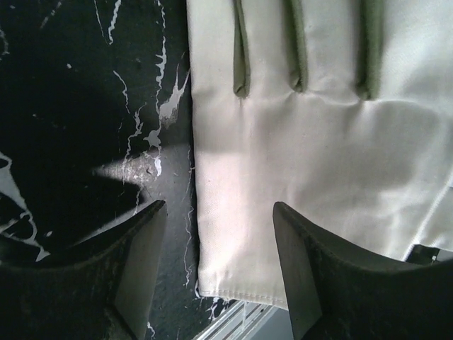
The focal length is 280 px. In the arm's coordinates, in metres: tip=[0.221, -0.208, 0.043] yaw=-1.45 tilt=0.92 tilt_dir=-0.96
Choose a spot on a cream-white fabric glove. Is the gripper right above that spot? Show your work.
Cream-white fabric glove: pixel (323, 98)
Spot straight below the gripper: (178, 186)
Gap right in the image ≈ 0.036 m
Gap up in the image ≈ 0.056 m
Image right, in the arm's axes = (cos(yaw), sin(yaw)) = (cos(-1.45), sin(-1.45)) = (0.121, -0.993)
Image up, in the arm's axes = (-sin(yaw), cos(yaw)) = (0.993, 0.121)
Move = gap right * image right + gap up * image up = 0.036 * (0.121, -0.993) + 0.056 * (0.993, 0.121) = (0.060, -0.029) m
Goal = tip + move = (0.221, -0.208) + (0.060, -0.029) = (0.281, -0.237) m
Length of the move = sqrt(0.060^2 + (-0.029)^2) = 0.067 m
Lined up (within 0.02 m)? 0.067 >= 0.02, so no
